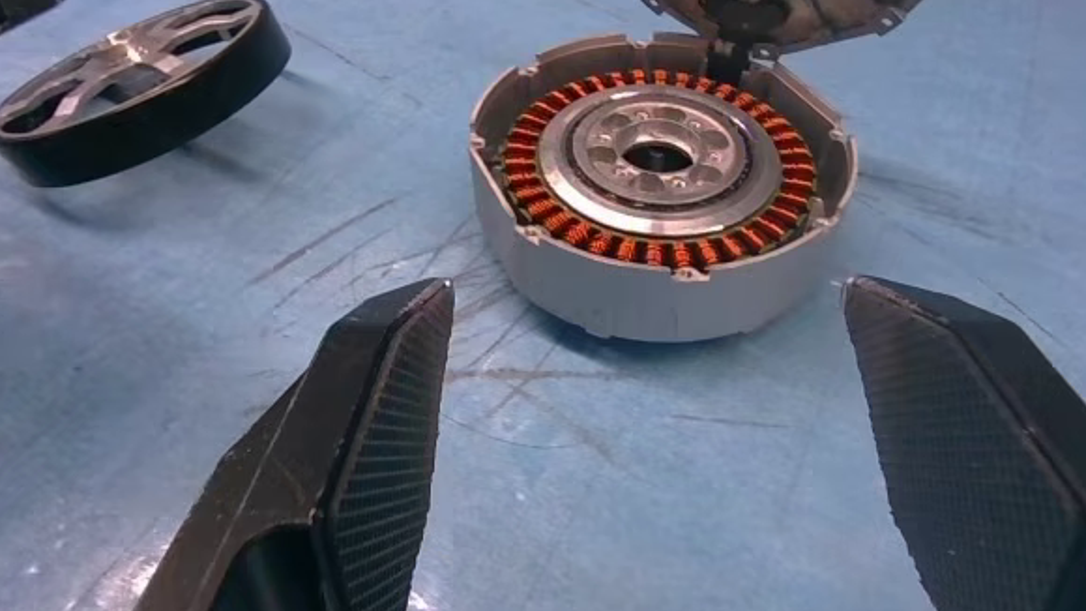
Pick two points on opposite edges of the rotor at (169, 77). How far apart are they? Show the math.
Real span: about 7.8 cm
Edge pixels: (8, 158), (277, 24)
Apparent span = sqrt((277 - 8)^2 + (158 - 24)^2) = 301 px
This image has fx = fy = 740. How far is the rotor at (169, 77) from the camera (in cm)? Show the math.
Distance from the camera = focal length * real span / apparent span = 740 * 7.8 / 301 = 19.2 cm
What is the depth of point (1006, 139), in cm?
23.6
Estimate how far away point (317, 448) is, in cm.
6.7
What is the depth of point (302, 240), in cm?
20.3
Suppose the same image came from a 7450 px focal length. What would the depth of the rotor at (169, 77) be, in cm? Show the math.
Distance from the camera = focal length * real span / apparent span = 7450 * 7.8 / 301 = 193.1 cm
